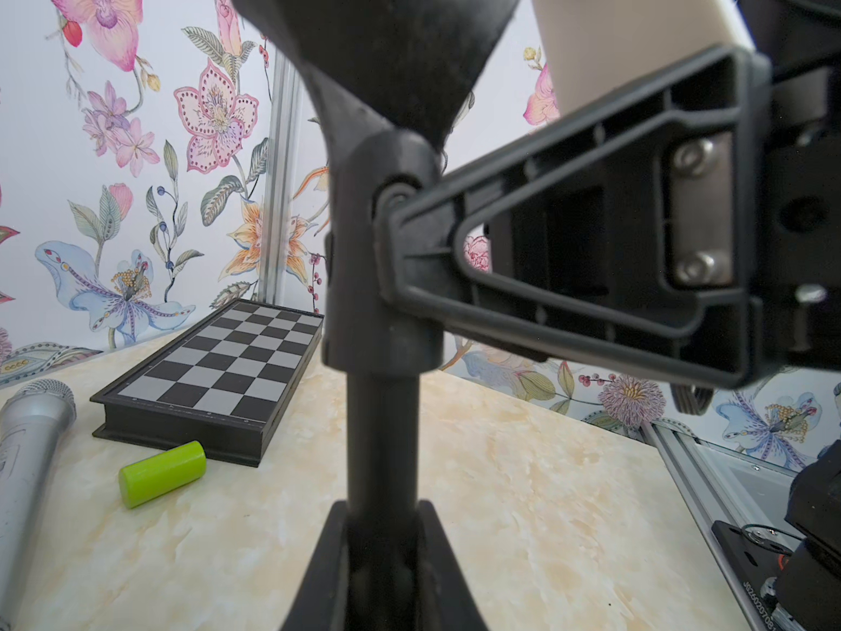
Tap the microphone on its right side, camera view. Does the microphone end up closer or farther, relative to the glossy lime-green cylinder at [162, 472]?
farther
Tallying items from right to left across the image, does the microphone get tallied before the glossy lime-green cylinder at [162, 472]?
no
